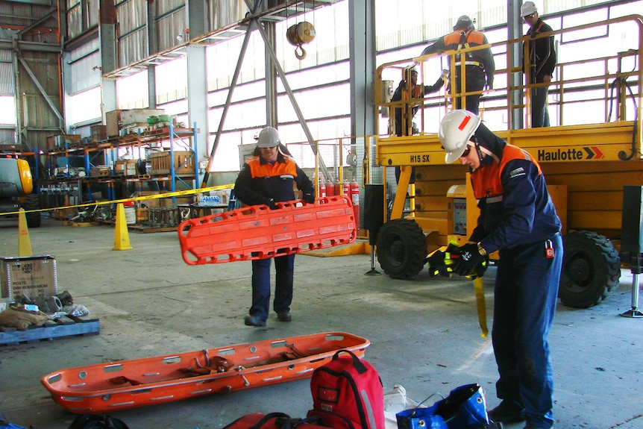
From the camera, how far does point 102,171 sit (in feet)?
76.1

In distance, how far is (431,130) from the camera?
54.6 ft

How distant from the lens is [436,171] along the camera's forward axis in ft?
28.4

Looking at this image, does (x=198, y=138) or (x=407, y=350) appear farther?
(x=198, y=138)

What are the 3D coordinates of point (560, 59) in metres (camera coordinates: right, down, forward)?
(4.74, -3.08, 11.66)

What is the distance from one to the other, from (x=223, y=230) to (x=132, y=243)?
985 centimetres

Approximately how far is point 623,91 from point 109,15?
90.3ft

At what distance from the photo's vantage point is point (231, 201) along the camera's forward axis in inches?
573

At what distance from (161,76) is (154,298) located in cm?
2174

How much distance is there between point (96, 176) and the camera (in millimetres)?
23406

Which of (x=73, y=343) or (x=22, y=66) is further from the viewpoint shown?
(x=22, y=66)

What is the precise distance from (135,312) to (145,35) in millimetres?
22710

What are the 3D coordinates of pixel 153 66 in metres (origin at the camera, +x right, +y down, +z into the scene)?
(-7.80, -6.88, 27.25)

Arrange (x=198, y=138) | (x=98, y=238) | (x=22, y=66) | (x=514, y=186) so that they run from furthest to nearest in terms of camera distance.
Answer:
1. (x=22, y=66)
2. (x=198, y=138)
3. (x=98, y=238)
4. (x=514, y=186)

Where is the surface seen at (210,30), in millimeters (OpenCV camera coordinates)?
(-4181, -6954, 22188)

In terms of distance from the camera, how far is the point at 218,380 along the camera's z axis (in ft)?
12.6

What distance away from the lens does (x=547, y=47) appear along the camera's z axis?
7.12 meters

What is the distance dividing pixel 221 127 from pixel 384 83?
10.8 metres

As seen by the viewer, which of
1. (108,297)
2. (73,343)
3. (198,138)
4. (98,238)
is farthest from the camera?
(198,138)

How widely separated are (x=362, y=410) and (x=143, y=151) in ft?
90.2

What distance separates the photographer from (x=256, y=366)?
4.19 metres

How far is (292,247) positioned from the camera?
5.30 m

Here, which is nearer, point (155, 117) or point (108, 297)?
point (108, 297)
